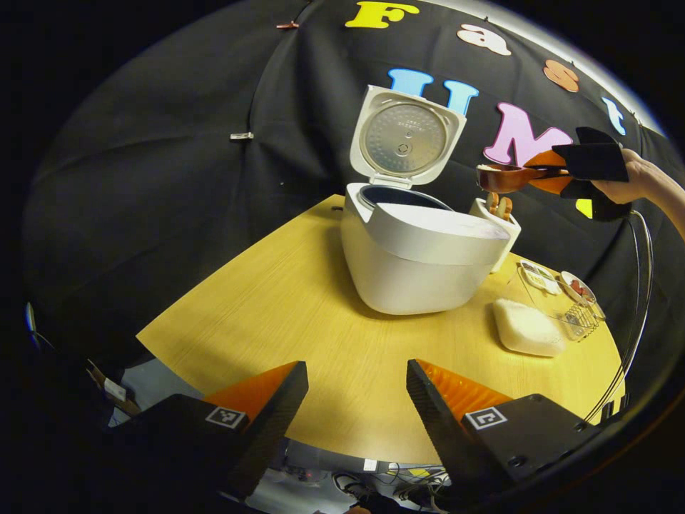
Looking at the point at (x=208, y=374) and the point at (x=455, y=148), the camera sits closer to the point at (x=208, y=374).
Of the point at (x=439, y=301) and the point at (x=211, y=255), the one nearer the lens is the point at (x=439, y=301).
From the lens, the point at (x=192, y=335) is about 26cm away.
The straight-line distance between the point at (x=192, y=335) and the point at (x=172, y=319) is 5cm.
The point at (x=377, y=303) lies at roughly 32cm from the camera.
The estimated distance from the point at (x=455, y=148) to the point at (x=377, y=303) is 68cm.
